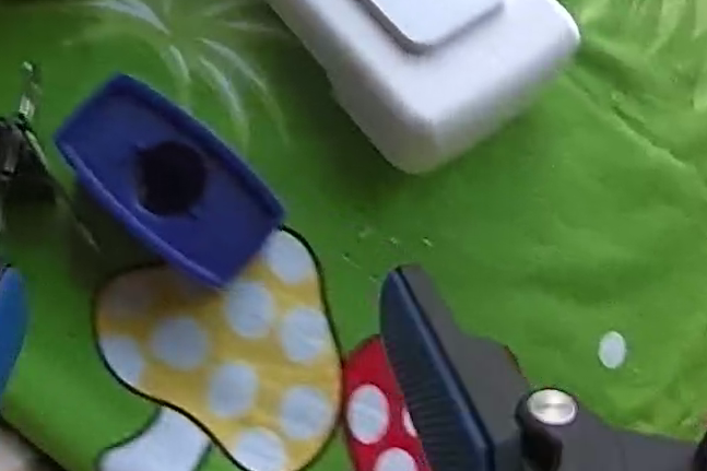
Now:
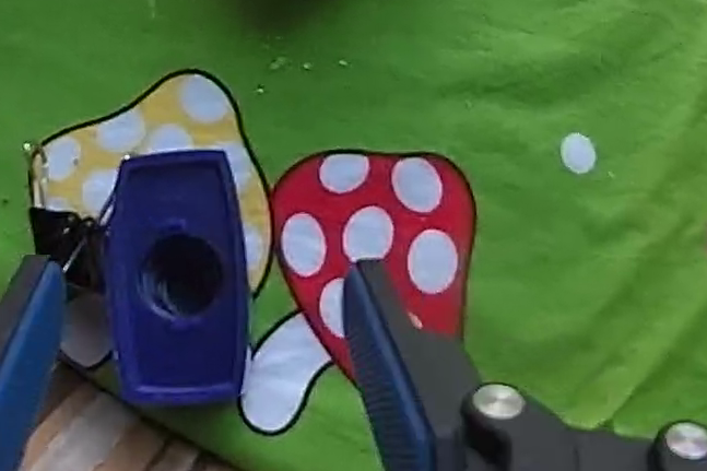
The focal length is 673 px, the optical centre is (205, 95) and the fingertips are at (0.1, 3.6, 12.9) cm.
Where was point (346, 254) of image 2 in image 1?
[406, 426]
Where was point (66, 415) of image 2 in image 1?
out of view
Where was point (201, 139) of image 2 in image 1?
[282, 299]
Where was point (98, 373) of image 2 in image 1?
out of view
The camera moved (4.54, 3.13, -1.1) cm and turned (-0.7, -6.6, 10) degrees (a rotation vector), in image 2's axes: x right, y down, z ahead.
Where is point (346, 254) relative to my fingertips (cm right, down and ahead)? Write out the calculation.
Match in image 1: (406, 426)
Lens distortion: too large to triangulate
Estimated depth ≈ 14.8 cm
Right of the camera = (x - centre x) * depth / focal length = (346 - 205) * 14.8 / 673 = 3.1 cm
Down from the camera = (y - centre y) * depth / focal length = (254 - 95) * 14.8 / 673 = 3.5 cm
From the fingertips = (right, down, depth) - fingertips = (3.1, 3.5, 14.8) - (0.1, 3.6, 12.9) = (3.0, -0.1, 1.9) cm
Between the fingers? no
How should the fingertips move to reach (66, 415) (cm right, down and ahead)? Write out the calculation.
Match in image 1: out of view, so can't triangulate
Estimated depth ≈ 13.8 cm
Right of the camera ≈ -3.2 cm
Down from the camera ≈ 7.3 cm
From the fingertips = (right, down, depth) - fingertips = (-3.2, 7.3, 13.8) - (0.1, 3.6, 12.9) = (-3.3, 3.7, 0.9) cm
Between the fingers? no
